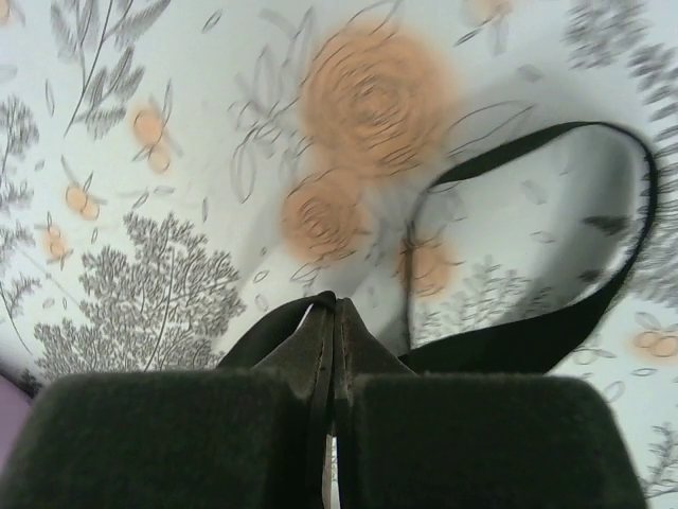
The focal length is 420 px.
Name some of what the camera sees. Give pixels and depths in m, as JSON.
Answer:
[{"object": "ribbon", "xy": [530, 339], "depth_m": 0.147}]

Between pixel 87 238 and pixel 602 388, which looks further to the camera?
pixel 87 238

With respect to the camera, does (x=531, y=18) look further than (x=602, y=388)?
No

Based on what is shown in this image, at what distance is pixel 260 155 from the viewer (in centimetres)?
13.9

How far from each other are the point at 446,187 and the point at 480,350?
0.064 m

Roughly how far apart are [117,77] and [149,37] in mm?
19

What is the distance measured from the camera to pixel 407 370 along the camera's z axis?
83 millimetres

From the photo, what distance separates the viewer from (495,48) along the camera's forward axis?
0.111m

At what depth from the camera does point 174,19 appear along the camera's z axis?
12.6cm

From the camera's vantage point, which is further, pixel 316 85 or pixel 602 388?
pixel 602 388

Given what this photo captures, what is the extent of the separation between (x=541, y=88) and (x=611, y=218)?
0.147 feet

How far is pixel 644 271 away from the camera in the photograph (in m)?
0.128

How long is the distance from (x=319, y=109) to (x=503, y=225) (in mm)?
68

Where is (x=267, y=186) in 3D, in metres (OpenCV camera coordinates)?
(-0.025, -0.023, 0.143)

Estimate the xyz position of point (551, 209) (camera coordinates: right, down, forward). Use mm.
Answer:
(64, -13, 126)

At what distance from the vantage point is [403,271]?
0.146 m

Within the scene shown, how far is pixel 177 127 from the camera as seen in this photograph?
14.1cm

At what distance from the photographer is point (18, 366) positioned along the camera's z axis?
22.0 cm
